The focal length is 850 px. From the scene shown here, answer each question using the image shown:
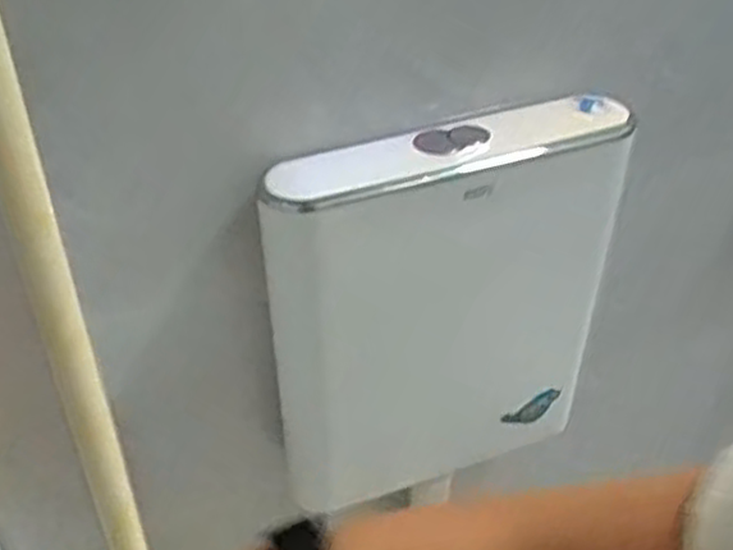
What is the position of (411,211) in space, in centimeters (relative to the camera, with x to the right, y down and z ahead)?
(3.9, -5.6, 76.2)

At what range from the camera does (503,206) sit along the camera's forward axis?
0.792 metres

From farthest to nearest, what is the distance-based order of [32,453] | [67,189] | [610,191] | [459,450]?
[459,450] > [610,191] > [67,189] > [32,453]

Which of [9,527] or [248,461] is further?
[248,461]

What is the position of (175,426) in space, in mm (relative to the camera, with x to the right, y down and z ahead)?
(-200, 159, 871)

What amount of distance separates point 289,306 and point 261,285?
3.8 cm

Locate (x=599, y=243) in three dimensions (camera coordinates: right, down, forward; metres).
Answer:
(0.235, -0.031, 0.880)

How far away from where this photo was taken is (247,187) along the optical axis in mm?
737

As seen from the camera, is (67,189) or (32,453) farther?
(67,189)

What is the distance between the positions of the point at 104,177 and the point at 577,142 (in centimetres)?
42.5

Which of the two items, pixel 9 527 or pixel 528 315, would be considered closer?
pixel 9 527

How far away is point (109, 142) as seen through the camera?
2.396ft

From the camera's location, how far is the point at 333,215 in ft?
2.430

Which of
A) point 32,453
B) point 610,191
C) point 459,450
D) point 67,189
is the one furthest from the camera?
point 459,450

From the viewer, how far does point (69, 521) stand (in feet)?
1.474

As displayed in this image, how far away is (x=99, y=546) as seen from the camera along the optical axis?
46.7 cm

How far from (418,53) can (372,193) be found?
129mm

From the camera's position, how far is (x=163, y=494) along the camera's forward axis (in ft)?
2.916

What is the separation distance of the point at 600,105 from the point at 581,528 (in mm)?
593

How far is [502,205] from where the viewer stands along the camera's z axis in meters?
0.792

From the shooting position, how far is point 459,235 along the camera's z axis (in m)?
0.807

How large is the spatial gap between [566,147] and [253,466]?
457 mm

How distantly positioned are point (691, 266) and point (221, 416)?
2.379 feet
